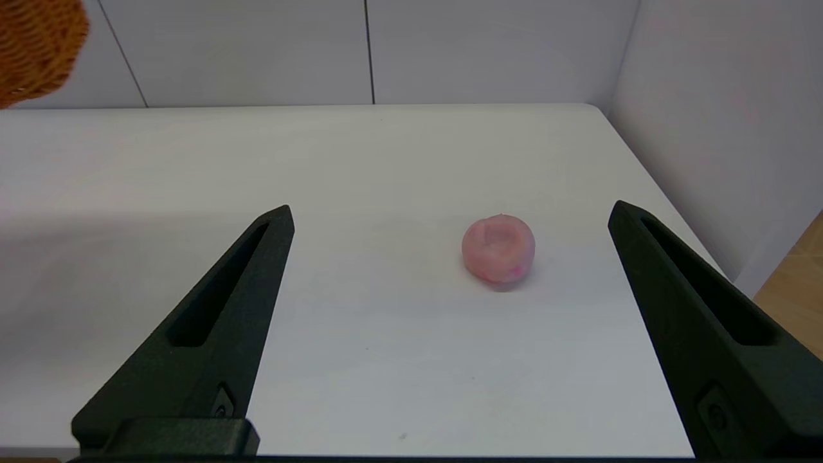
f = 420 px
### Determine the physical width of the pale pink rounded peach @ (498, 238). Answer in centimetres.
5.8 centimetres.

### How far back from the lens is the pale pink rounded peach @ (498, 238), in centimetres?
34.0 centimetres.

